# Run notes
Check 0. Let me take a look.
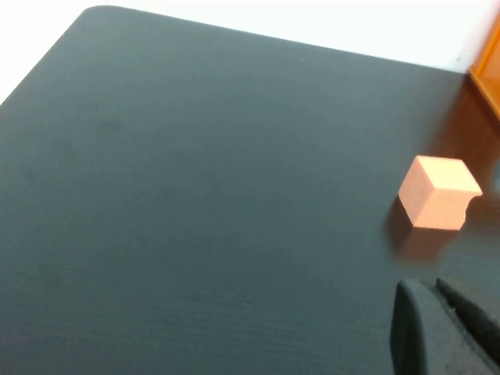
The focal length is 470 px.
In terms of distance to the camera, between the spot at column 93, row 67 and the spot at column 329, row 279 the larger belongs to the spot at column 93, row 67.
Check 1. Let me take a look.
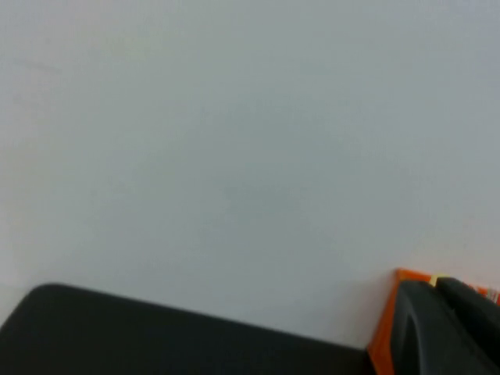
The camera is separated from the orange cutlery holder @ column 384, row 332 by 64.1 cm.
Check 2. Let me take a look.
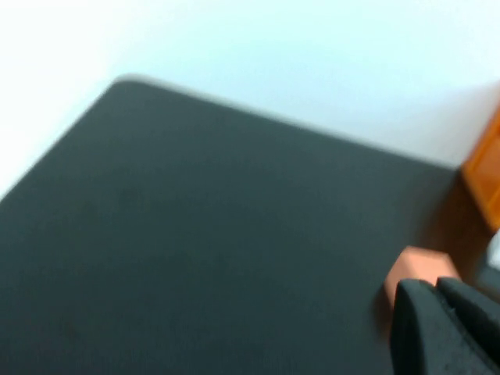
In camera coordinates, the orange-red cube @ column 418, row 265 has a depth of 36.7 cm.
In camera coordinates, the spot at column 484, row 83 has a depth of 57.0 cm.
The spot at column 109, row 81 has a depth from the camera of 60.9 cm.
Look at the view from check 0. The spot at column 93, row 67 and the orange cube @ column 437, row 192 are 31.4 cm apart.
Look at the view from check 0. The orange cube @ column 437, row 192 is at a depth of 31.8 cm.
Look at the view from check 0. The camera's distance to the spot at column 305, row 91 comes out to 47.1 cm.
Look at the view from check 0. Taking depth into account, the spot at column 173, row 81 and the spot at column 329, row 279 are 25.3 cm apart.
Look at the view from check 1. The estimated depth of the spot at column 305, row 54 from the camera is 53.1 cm.
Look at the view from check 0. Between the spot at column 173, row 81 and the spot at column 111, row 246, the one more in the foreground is the spot at column 111, row 246.
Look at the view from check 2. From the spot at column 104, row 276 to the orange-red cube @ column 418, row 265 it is 23.4 cm.
